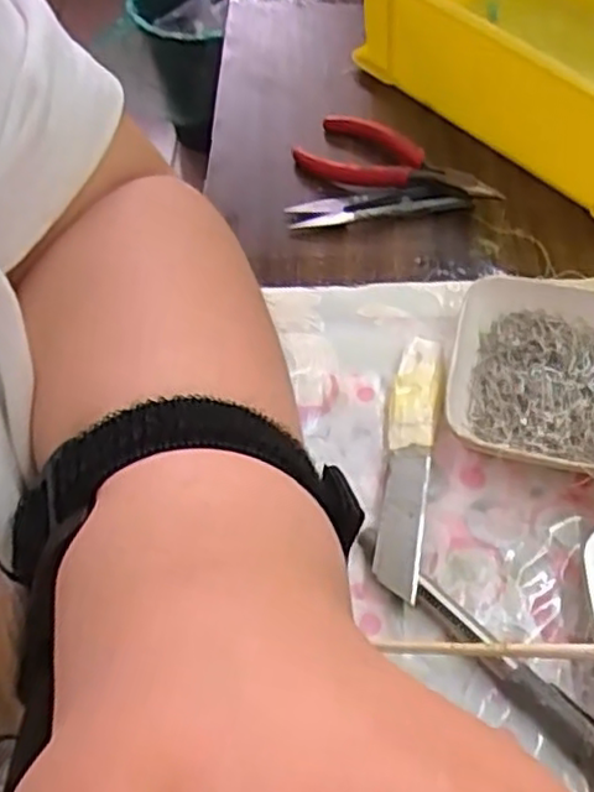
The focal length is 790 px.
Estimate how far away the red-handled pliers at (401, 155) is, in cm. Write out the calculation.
Edges: (298, 167), (492, 186)
Actual size parallel to the image plane ~ 10.9 cm
Size in pixels = sqrt((492 - 298)**2 + (186 - 167)**2) = 195 px
Depth = focal length * actual size / size in pixels = 790 * 10.9 / 195 = 44.2 cm
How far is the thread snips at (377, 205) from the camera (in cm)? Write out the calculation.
Edges: (290, 221), (468, 197)
Actual size parallel to the image plane ~ 9.7 cm
Size in pixels = sqrt((468 - 290)**2 + (221 - 197)**2) = 180 px
Depth = focal length * actual size / size in pixels = 790 * 9.7 / 180 = 42.6 cm
